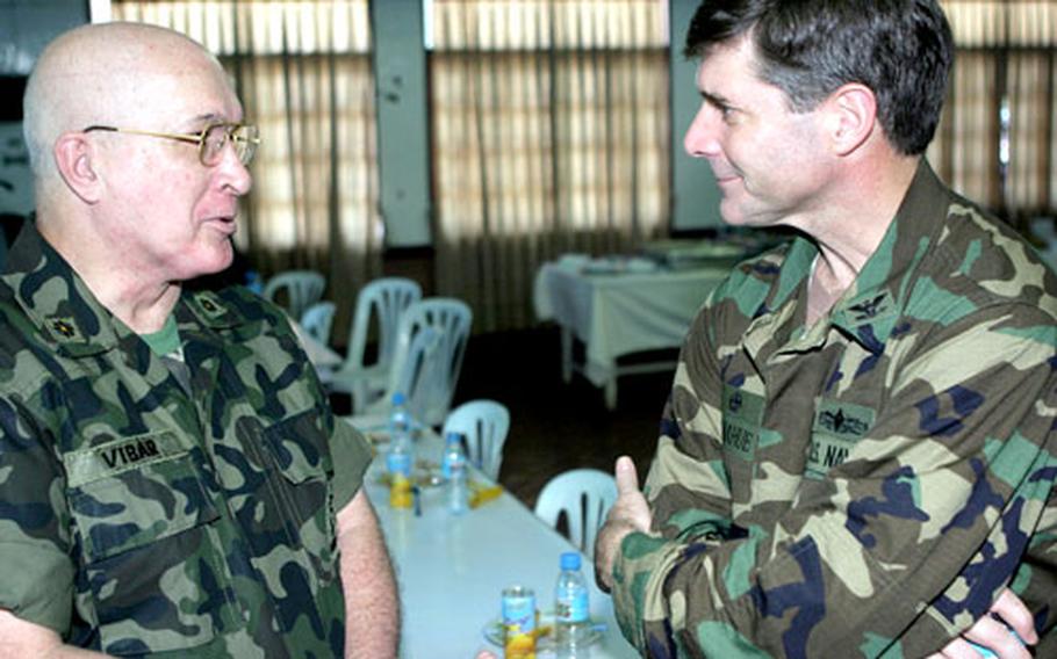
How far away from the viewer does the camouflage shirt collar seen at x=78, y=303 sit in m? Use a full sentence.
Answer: From the lens, the camouflage shirt collar seen at x=78, y=303 is about 1.53 metres away.
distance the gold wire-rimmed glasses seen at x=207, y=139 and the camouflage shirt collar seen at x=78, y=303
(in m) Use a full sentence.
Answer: The gold wire-rimmed glasses seen at x=207, y=139 and the camouflage shirt collar seen at x=78, y=303 sit about 0.18 metres from each other.
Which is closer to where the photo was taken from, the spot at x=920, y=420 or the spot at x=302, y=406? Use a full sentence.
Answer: Of the spot at x=920, y=420 and the spot at x=302, y=406, the one in front from the camera's view is the spot at x=920, y=420.
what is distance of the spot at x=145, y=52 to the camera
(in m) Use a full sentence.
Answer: The distance from the camera to the spot at x=145, y=52 is 1.52 metres.
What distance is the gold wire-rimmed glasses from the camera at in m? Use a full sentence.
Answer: The camera sees the gold wire-rimmed glasses at a depth of 1.55 metres.
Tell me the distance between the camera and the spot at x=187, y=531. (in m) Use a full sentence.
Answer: In this image, the depth of the spot at x=187, y=531 is roughly 1.52 metres.
